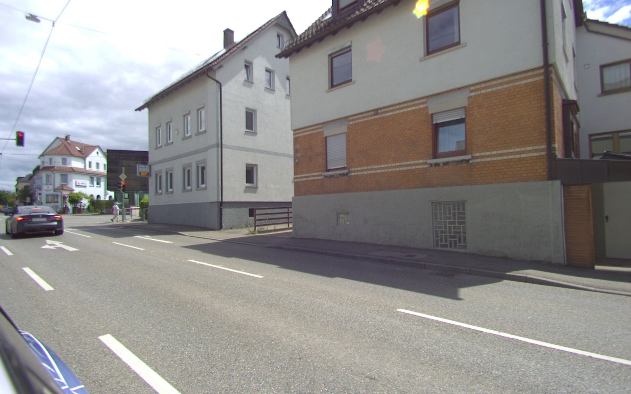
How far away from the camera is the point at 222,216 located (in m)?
17.3

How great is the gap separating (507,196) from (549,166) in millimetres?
1078

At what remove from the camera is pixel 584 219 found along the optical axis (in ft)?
23.7

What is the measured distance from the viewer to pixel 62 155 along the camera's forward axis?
57.4m

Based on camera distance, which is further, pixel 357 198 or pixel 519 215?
pixel 357 198

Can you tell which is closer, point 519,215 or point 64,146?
point 519,215

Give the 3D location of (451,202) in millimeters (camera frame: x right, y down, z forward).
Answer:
(3973, 178, 9235)

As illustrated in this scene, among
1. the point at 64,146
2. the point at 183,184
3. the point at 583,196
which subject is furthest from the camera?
the point at 64,146

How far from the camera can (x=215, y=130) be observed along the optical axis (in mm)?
17176

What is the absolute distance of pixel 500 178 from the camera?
8297 mm

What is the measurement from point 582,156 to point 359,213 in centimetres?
597

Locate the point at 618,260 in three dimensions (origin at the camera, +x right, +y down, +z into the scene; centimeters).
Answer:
(749, 153, 797)

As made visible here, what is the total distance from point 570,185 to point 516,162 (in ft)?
3.88

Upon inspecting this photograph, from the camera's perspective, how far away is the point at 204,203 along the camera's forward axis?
17.9 m

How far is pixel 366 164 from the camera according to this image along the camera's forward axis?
11017 mm

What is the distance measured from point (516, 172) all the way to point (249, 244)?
28.3 ft

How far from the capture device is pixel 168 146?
21184 millimetres

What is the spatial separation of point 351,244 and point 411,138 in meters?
3.71

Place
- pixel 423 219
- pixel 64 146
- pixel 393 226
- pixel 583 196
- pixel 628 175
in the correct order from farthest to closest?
pixel 64 146, pixel 393 226, pixel 423 219, pixel 583 196, pixel 628 175

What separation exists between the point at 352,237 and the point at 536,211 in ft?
17.6

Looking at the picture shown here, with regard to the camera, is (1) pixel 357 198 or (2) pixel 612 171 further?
(1) pixel 357 198

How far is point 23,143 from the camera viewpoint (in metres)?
22.0

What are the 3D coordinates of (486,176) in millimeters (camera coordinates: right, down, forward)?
(4570, -484, 8504)
